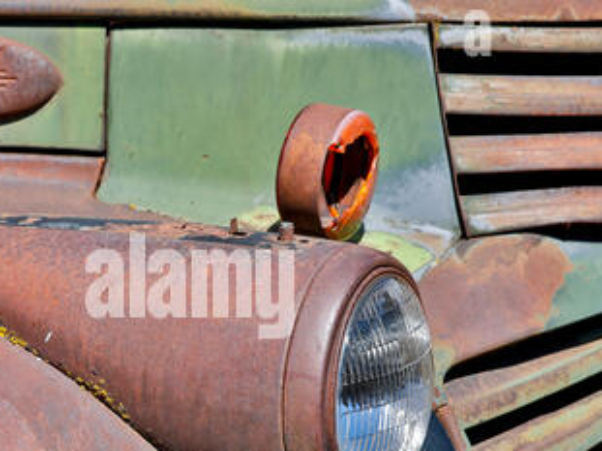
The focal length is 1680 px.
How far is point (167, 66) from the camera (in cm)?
147.0
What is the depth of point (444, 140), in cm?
145.3
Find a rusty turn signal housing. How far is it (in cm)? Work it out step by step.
Position in the image: (328, 171)
Edge pixels: (318, 235), (337, 107)
Apparent size = √((337 - 318)² + (235 - 107)²) = 129 px
True size ≈ 10.0 cm
Depth = focal length × true size / apparent size = 1680 × 10.0 / 129 = 130.2 cm
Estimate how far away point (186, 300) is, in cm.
114.3
